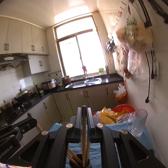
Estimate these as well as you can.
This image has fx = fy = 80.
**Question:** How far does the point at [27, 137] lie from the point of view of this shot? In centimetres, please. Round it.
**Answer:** The camera is 71 centimetres from the point at [27, 137].

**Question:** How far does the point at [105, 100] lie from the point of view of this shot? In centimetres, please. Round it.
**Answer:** Somewhere near 142 centimetres.

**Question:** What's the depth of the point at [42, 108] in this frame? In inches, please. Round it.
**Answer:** That's 48 inches.

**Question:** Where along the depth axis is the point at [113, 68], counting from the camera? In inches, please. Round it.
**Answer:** I'd say 67 inches.

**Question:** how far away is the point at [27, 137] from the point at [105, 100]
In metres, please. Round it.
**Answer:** Approximately 1.48 metres.

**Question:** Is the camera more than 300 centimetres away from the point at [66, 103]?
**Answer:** no

